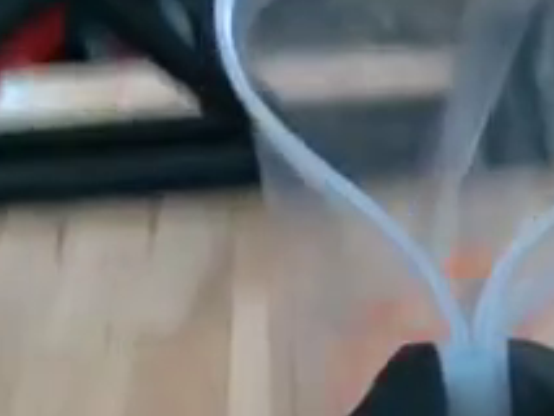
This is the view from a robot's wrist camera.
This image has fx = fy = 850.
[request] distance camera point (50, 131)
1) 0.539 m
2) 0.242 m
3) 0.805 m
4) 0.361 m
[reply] 1)
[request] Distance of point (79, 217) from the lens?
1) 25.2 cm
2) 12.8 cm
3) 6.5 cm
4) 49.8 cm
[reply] 4)
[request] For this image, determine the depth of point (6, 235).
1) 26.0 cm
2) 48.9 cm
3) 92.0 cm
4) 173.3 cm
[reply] 2)
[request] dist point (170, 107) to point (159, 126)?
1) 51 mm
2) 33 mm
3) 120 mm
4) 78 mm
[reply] 1)
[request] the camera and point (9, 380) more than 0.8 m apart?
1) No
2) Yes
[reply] 1)
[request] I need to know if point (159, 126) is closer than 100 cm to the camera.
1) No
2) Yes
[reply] 2)
